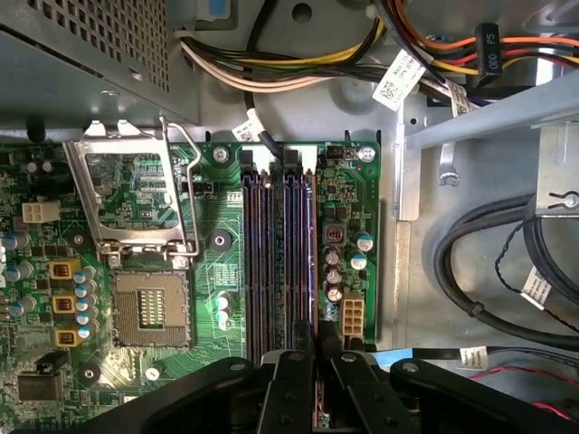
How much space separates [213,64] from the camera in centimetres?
16.2

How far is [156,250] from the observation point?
179 millimetres

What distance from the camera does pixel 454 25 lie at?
0.149 metres

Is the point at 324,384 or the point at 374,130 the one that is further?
the point at 374,130

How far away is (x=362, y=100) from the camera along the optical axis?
18.3cm

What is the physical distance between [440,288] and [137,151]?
0.170 m

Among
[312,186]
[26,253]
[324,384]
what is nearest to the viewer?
[324,384]

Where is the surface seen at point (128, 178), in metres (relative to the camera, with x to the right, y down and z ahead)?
(-0.082, -0.022, 0.181)

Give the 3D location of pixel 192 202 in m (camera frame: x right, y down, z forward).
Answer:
(-0.046, -0.008, 0.167)

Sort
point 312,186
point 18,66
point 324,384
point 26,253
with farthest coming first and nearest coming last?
point 26,253, point 312,186, point 324,384, point 18,66

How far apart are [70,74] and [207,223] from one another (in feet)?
0.331

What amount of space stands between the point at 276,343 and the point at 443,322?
96 mm

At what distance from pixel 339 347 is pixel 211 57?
0.137 metres

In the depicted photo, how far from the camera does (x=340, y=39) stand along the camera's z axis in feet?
0.584

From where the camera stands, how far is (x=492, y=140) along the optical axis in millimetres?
186

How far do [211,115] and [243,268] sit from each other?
0.081m

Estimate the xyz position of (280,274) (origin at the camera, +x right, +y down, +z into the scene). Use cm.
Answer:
(-0.5, 2.6, 17.7)

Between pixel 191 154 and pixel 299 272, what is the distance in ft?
0.259

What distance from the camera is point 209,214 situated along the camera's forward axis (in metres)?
0.182

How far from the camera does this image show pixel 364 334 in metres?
0.188

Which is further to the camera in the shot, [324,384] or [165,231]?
[165,231]

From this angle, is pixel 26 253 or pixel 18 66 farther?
pixel 26 253

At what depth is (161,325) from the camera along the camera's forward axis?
189 mm
